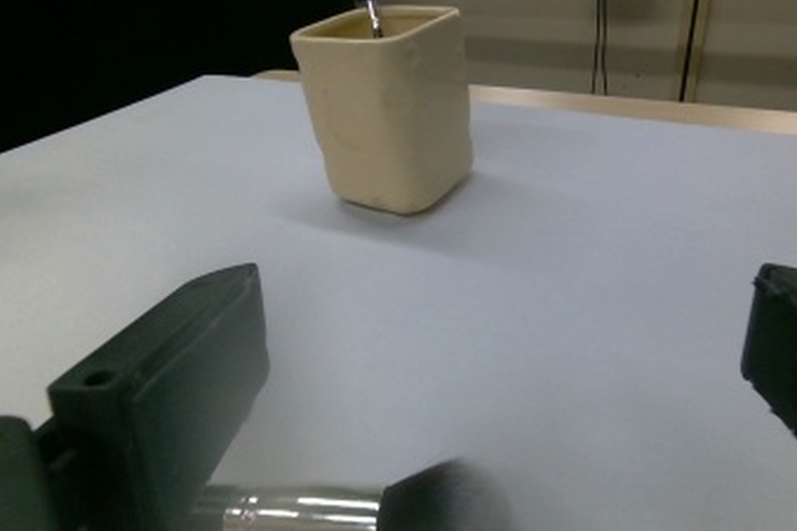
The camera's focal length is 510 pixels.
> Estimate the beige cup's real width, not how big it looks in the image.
about 96 millimeters
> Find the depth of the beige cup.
about 268 millimeters
